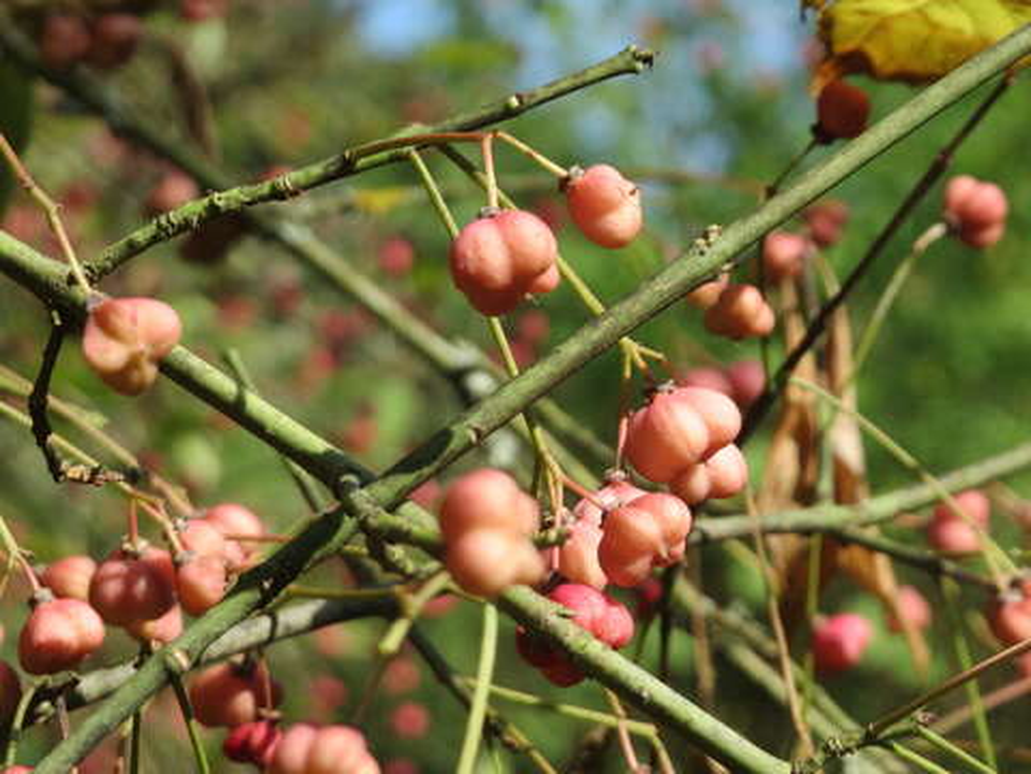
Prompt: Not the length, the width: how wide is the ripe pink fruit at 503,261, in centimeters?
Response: Somewhere near 1.2 cm.

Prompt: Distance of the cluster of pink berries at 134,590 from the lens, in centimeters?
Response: 22.0 cm.

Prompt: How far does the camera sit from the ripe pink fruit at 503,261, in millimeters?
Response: Roughly 197 mm from the viewpoint.

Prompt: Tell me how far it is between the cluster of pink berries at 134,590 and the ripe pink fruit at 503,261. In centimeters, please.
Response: It's about 6.2 cm.

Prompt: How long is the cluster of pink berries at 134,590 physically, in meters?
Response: Looks like 0.032 m.

